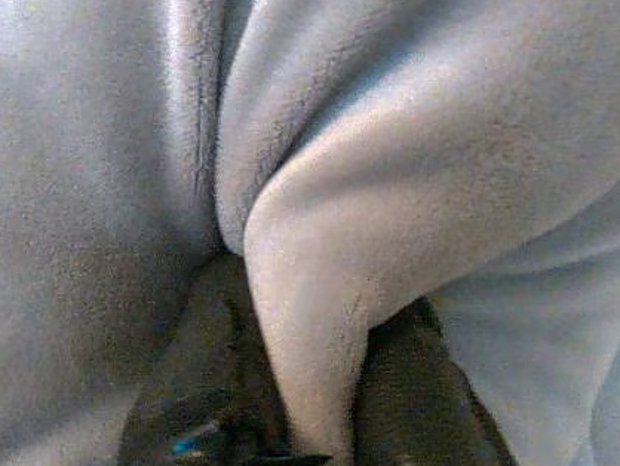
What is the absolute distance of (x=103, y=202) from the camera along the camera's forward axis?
0.081m

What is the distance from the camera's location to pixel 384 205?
2.61 inches

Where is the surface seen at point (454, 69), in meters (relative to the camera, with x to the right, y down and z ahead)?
(0.015, -0.017, 0.066)

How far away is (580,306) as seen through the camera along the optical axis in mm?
99

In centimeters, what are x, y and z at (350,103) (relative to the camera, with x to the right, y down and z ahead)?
(0.4, -1.5, 7.0)

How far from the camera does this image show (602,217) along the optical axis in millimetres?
83

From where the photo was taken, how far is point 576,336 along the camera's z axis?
0.105 m

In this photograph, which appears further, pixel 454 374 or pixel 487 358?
pixel 487 358

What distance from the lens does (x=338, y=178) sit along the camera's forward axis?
2.64 inches

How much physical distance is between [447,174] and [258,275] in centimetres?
2.3

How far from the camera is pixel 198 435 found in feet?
0.191

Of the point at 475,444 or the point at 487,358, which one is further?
the point at 487,358

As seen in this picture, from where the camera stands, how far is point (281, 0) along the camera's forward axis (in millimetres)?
71

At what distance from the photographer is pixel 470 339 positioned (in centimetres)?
8.9

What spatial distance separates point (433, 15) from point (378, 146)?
1.5cm

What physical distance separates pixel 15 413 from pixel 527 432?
0.284 feet

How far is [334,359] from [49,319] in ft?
0.134

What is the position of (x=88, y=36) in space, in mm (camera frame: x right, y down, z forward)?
(-30, -26, 78)

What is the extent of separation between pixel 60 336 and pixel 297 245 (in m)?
0.037
